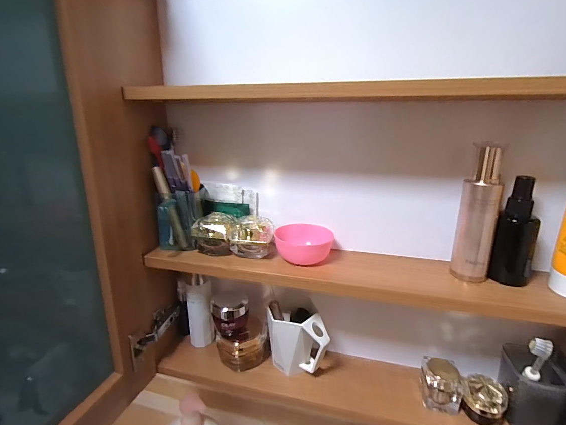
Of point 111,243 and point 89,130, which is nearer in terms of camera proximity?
point 89,130

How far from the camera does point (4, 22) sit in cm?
84.0

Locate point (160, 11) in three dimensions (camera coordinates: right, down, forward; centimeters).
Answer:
(-18.9, -30.8, 43.4)

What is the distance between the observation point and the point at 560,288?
36.9 centimetres

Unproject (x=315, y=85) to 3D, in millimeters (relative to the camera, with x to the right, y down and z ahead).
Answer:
(35, -141, 323)

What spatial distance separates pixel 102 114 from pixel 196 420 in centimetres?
52.6

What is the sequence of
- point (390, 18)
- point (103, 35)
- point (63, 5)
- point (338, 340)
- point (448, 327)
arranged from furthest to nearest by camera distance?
point (338, 340) > point (448, 327) > point (390, 18) > point (103, 35) > point (63, 5)

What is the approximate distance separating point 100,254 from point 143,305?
123mm

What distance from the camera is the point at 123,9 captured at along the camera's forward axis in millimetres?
374

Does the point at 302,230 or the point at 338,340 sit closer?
the point at 302,230

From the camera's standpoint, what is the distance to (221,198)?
0.50m

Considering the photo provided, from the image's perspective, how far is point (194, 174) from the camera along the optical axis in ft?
1.46

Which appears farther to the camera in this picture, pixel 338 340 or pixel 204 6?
pixel 338 340

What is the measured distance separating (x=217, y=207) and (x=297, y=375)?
0.989ft

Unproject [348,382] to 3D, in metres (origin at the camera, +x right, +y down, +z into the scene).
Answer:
(0.100, 0.262, 0.479)

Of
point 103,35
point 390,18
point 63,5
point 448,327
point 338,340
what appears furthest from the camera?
point 338,340

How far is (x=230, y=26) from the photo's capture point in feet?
1.47

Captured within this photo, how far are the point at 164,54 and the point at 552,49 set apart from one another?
534 millimetres

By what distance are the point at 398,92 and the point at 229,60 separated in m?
0.29

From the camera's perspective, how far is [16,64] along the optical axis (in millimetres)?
872

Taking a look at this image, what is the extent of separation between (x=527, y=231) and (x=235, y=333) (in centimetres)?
44.0

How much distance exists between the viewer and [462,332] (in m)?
0.48

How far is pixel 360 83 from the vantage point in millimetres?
312
